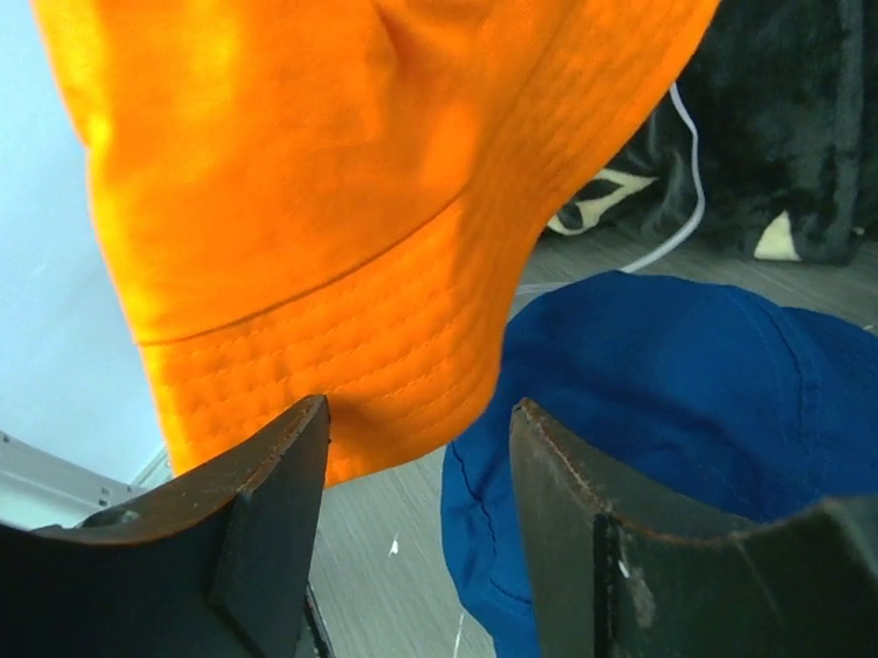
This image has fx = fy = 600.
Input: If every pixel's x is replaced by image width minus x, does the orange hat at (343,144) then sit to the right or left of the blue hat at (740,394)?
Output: right
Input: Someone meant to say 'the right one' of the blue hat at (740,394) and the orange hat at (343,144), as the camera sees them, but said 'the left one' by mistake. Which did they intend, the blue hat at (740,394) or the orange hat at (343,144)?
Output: the blue hat
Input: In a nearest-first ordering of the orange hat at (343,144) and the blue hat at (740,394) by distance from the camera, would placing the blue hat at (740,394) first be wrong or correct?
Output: wrong
